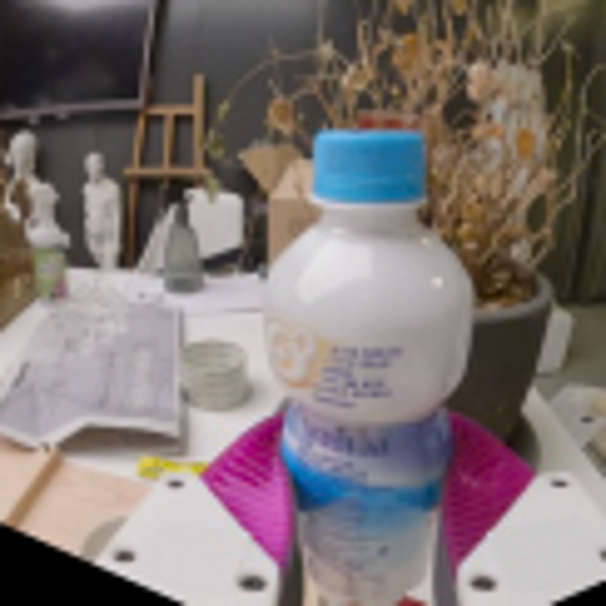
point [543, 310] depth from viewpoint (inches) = 11.5
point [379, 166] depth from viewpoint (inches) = 3.5
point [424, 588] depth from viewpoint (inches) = 10.7
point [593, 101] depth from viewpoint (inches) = 92.3
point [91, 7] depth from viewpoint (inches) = 74.2
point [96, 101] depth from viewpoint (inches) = 82.4
